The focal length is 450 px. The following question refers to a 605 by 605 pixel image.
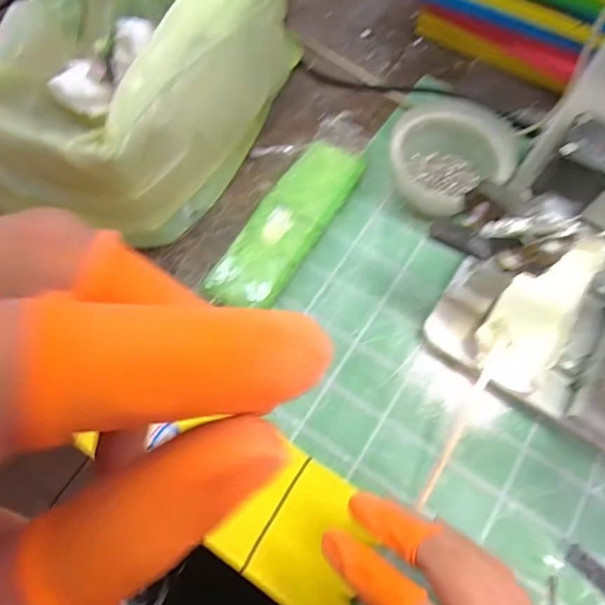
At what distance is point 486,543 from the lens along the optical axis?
0.997ft

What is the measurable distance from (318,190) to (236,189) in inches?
2.89

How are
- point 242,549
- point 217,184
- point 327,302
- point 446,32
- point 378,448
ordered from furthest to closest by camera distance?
point 446,32
point 217,184
point 327,302
point 378,448
point 242,549

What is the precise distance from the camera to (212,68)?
0.337 m

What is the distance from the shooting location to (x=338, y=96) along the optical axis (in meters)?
0.455

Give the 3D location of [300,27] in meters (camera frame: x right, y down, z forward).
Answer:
(-0.003, -0.296, 0.485)

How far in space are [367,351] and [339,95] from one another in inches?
10.55

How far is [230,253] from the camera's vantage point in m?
0.370

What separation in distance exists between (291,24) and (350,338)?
1.163 feet

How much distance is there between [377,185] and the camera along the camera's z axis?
409mm

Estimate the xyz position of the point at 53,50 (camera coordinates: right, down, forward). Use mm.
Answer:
(-195, -197, 352)

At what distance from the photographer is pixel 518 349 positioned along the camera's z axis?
33.0 centimetres

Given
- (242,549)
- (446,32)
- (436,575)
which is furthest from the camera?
(446,32)

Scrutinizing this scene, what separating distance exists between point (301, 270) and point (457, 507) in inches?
8.26

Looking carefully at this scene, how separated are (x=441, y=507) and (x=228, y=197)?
0.299 metres

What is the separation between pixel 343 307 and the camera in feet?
1.203

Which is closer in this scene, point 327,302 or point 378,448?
point 378,448

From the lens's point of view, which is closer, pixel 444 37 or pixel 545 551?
pixel 545 551

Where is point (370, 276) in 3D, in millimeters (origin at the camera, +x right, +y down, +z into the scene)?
(58, -22, 380)

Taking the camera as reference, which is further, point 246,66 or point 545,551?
point 246,66

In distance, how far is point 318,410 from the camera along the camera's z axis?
333mm

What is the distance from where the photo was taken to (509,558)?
301mm

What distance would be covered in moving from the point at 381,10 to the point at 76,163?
397 millimetres
